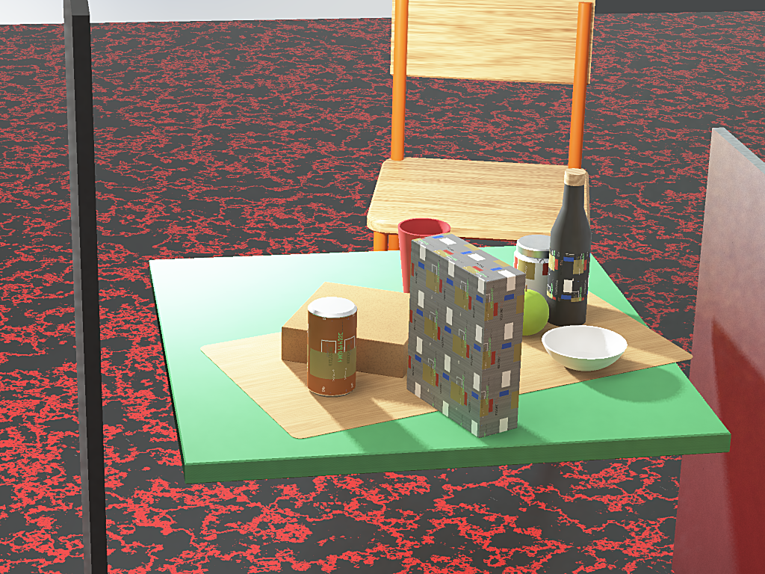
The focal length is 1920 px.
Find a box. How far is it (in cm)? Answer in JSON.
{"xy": [465, 333], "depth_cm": 245.6}
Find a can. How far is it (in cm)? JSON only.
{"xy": [332, 347], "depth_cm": 254.7}
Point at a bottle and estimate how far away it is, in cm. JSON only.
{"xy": [569, 255], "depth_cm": 278.5}
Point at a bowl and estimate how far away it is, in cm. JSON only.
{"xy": [583, 347], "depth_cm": 273.8}
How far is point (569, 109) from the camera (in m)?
6.148
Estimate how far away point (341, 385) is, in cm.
257.1
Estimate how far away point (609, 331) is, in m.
2.731
